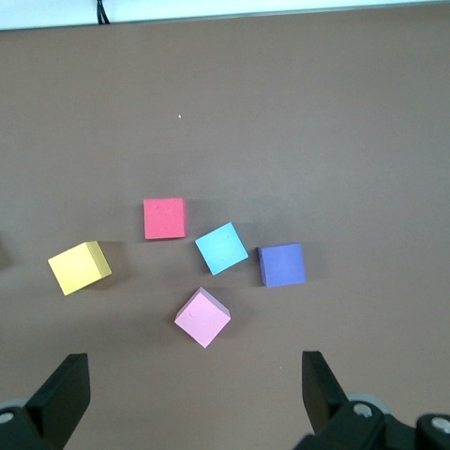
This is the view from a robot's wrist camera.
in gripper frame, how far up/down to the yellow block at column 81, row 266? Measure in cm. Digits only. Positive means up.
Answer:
-4.4
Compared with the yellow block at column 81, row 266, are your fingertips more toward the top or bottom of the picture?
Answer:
bottom
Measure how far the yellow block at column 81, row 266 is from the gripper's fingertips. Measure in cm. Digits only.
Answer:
42.5
